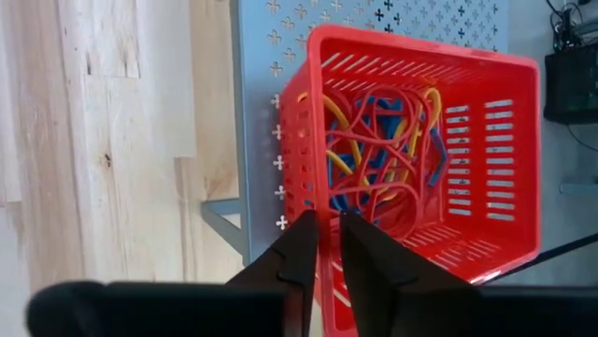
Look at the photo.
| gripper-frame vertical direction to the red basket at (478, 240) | Down. |
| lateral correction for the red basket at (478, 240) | Right. |
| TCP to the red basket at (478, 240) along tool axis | 7.2 centimetres. |
